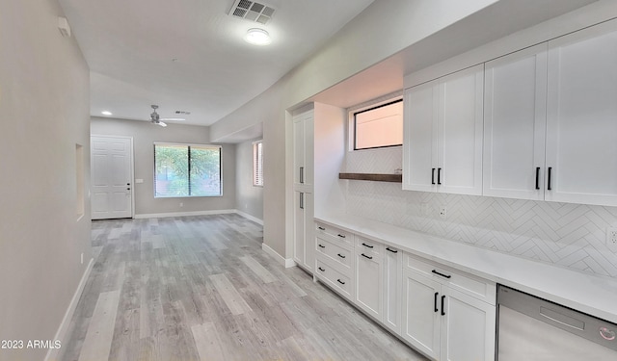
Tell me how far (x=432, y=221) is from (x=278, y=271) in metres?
2.29

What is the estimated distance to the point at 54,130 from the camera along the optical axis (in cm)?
224

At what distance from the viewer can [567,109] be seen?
1489 mm

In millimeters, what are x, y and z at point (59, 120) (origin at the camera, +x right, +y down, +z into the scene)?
(-2237, -536, 2387)

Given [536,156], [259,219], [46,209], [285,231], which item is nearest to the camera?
[536,156]

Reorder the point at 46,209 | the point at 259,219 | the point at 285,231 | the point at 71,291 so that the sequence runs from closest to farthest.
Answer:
the point at 46,209 → the point at 71,291 → the point at 285,231 → the point at 259,219

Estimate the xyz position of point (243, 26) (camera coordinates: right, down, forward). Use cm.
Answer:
(-65, -153, 264)

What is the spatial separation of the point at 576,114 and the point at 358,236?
1833 mm

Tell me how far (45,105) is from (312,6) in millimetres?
2259

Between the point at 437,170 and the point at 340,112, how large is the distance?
184 cm

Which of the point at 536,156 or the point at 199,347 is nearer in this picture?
the point at 536,156

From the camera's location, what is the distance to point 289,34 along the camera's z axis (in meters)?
2.78

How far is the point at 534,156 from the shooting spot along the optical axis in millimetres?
1627

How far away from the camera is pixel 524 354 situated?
1517mm

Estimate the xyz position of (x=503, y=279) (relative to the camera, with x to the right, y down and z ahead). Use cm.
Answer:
(114, 58, 155)

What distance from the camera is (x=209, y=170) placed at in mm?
8922

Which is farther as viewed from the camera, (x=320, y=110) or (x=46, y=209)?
(x=320, y=110)

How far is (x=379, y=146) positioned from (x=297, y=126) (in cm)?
125

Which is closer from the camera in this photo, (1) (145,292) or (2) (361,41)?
(2) (361,41)

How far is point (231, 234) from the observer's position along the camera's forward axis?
611 cm

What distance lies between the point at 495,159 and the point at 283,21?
2175 millimetres

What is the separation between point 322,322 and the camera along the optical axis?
2592 mm

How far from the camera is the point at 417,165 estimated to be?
2.36 m
